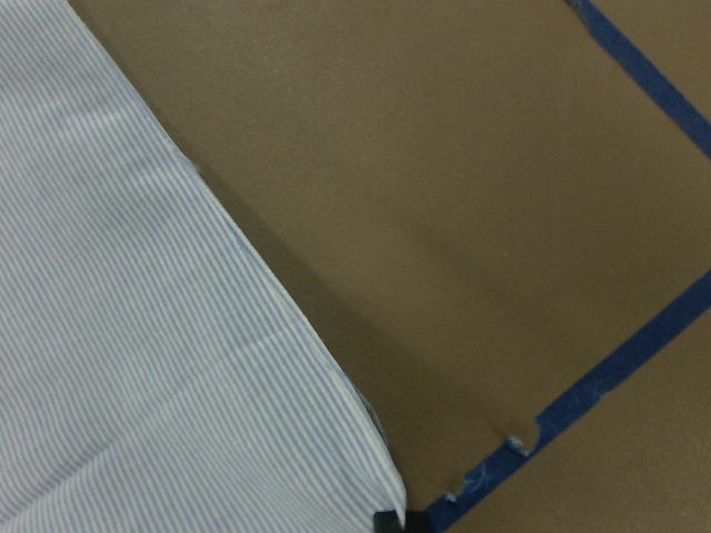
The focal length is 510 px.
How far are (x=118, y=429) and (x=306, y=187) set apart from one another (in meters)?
0.116

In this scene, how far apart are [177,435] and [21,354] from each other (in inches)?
2.80

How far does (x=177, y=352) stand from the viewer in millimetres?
194

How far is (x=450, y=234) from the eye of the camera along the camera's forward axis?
0.198m

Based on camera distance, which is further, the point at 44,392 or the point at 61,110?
the point at 61,110

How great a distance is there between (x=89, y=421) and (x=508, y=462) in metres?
0.155

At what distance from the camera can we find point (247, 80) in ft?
0.700

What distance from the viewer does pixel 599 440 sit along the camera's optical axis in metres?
0.184

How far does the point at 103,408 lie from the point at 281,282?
81 mm

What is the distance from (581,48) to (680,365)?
0.128 m

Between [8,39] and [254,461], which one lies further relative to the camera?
[8,39]

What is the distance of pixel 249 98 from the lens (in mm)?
212

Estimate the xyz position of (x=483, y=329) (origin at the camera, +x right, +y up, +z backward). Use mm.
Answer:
(47, -24, -192)

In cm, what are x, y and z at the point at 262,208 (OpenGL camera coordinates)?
(-3.8, 2.3, -20.5)

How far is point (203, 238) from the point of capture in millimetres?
201

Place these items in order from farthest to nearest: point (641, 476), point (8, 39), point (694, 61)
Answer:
point (8, 39) → point (694, 61) → point (641, 476)

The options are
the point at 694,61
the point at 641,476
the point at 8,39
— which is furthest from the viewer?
the point at 8,39

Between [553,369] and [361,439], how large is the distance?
0.075 m

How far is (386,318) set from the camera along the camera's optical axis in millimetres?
195

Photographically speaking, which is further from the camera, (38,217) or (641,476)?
(38,217)

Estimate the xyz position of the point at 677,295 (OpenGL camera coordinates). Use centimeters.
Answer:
(11.8, -1.1, -18.9)

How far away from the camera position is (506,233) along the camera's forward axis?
7.74 inches

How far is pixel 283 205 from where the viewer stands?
0.205 m
